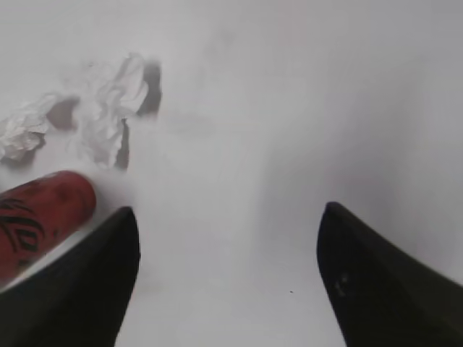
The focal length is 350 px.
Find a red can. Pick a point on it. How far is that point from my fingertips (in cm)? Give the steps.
Where the fingertips would meet: pixel (229, 234), depth: about 12.1 cm
Red can: pixel (44, 210), depth: about 25.0 cm
Forward = object depth - fingertip depth = 25.0 - 12.1 = 12.9 cm
Right of the fingertips: about -13.1 cm
Down from the fingertips: about 0.9 cm
Distance = sqrt(forward^2 + right^2 + down^2) = sqrt(12.9^2 + (-13.1)^2 + 0.9^2) = 18.4 cm
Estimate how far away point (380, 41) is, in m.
0.297
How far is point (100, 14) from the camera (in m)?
0.301
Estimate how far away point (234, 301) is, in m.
0.338
